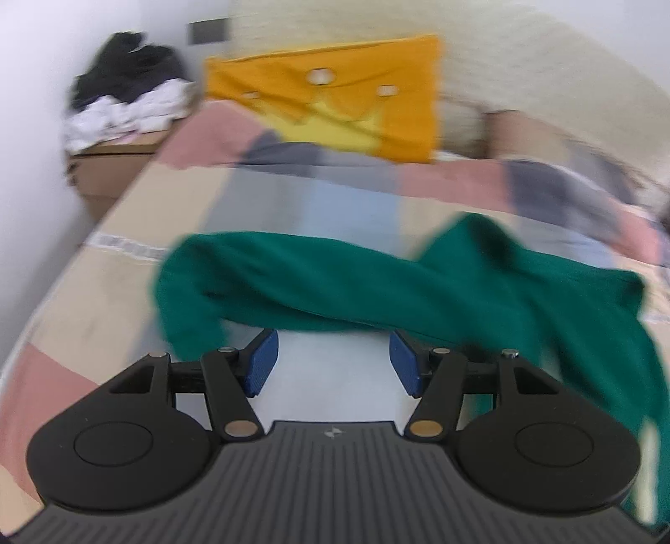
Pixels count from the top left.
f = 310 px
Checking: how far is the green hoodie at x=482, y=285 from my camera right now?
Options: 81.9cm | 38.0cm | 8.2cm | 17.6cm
38.0cm
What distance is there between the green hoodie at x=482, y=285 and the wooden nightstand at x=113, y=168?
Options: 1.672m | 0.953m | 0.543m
0.953m
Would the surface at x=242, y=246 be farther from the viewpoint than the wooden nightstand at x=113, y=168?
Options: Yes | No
No
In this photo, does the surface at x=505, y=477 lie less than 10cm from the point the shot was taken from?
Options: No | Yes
Yes
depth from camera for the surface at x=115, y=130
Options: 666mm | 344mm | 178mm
666mm
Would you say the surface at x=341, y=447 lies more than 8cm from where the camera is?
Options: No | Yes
No
